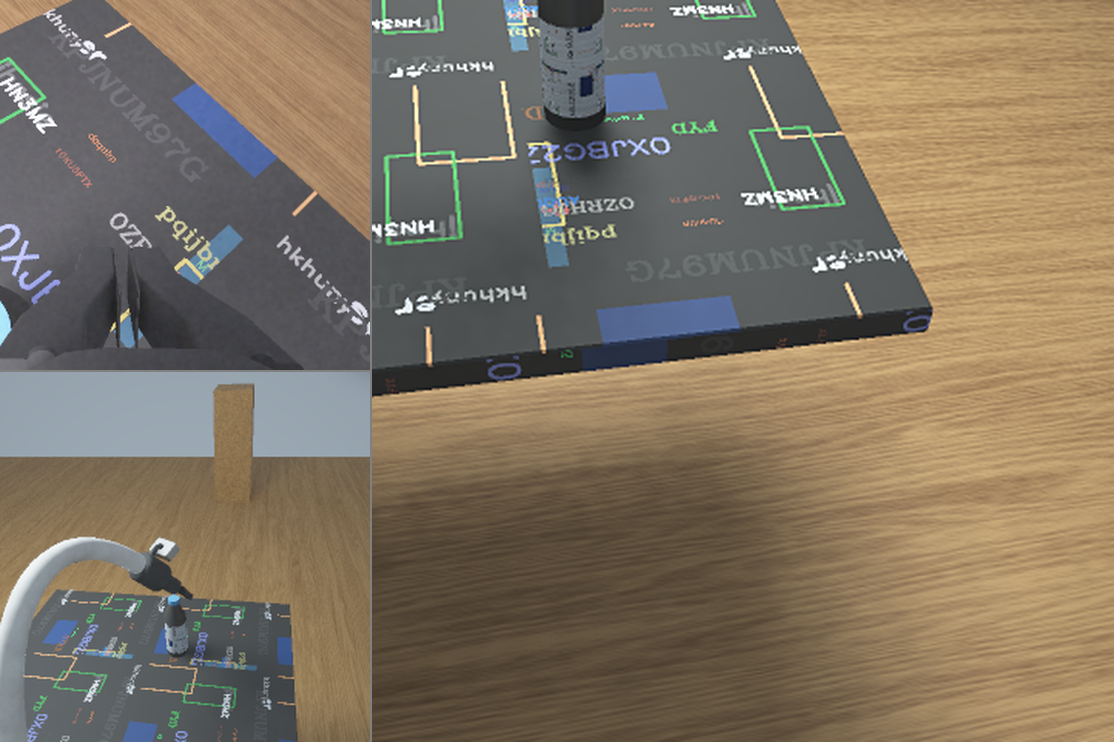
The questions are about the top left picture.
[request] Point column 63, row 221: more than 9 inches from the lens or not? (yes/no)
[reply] yes
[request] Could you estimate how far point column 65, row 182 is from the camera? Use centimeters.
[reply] 35.5 centimeters
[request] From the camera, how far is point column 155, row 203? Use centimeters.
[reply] 37.7 centimeters
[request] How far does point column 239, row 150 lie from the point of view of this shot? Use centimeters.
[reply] 43.4 centimeters
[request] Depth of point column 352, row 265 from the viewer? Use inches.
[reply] 16.4 inches
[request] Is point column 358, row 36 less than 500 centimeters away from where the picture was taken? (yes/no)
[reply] yes
